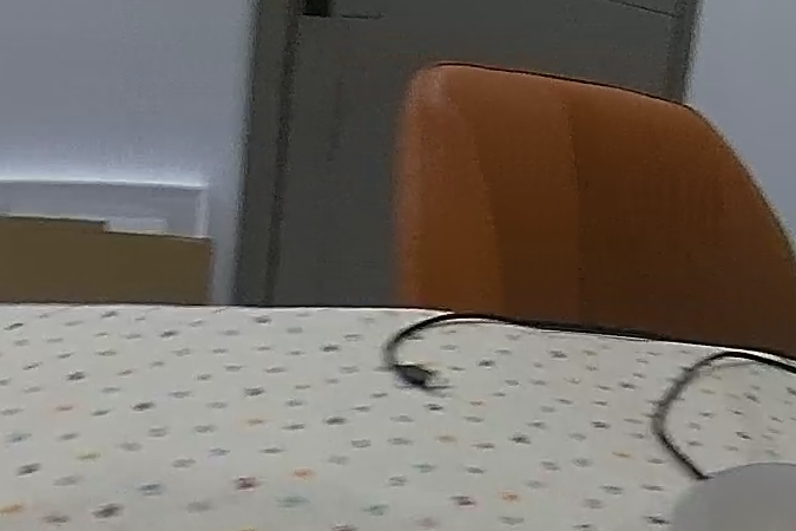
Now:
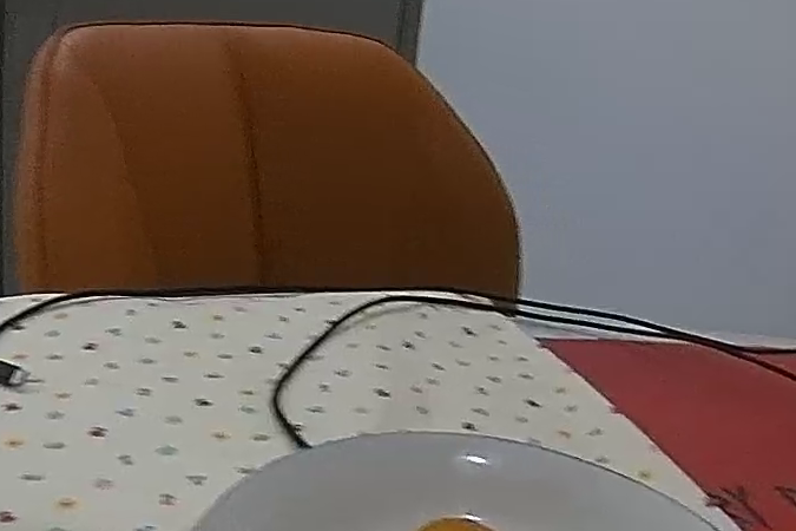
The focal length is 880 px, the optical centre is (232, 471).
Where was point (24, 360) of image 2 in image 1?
[434, 367]
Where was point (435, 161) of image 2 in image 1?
[741, 229]
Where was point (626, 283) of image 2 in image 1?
out of view
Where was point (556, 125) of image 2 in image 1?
out of view
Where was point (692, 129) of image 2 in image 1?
out of view
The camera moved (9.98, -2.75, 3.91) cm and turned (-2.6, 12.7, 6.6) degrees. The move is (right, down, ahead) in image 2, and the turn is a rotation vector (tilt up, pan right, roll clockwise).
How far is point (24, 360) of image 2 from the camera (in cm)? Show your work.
In image 1: (434, 367)
Lens distortion: small
Corrected for the turn = (434, 367) rotated by (2.6, -12.7, -6.6) degrees = (221, 318)
Disparity in x = 221 - 24 = 197 px
Pixels from centre = 221 - 232 = -11 px
Depth = (focal length · move right - pixels from centre · move ahead) / disparity = (880 · 9.98 - (-11) · 3.91) / 197 = (8782.4 - (-43.01)) / 197 = 8825.41 / 197 = 44.8 cm
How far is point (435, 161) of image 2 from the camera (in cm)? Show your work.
In image 1: (741, 229)
Lens distortion: too large to triangulate
Estimated depth ≈ 72.2 cm
